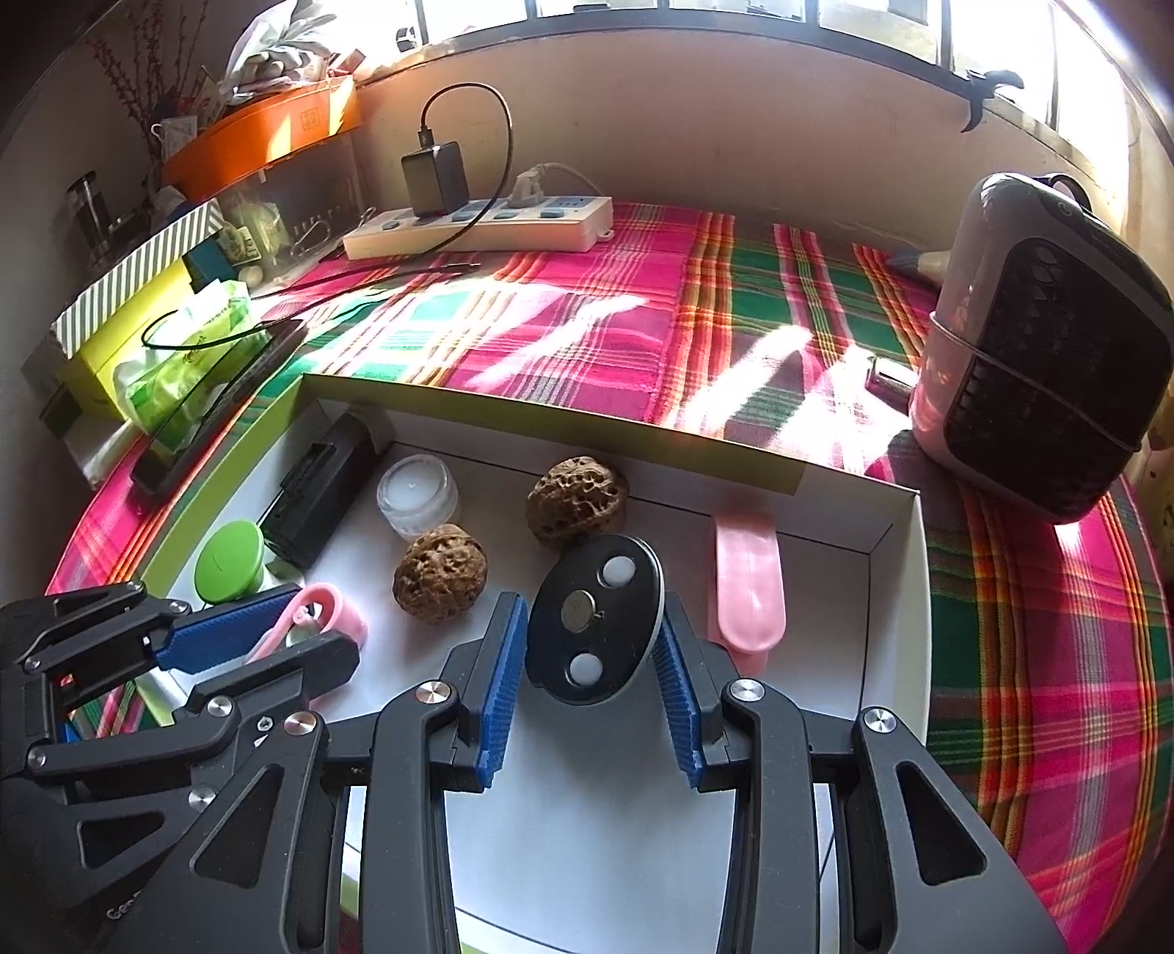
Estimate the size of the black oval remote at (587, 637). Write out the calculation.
Actual size ≈ 4.5 cm
Opposite edges: (563, 700), (628, 537)
Size in pixels = sqrt((628 - 563)^2 + (700 - 537)^2) = 175 px
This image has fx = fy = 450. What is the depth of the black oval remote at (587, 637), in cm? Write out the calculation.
Distance from the camera = focal length * actual size / size in pixels = 450 * 4.5 / 175 = 11.6 cm
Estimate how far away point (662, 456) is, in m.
0.13
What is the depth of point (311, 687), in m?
0.10
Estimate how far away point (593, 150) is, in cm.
36.5
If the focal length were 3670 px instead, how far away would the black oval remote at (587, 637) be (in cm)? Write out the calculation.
Distance from the camera = focal length * actual size / size in pixels = 3670 * 4.5 / 175 = 94.4 cm
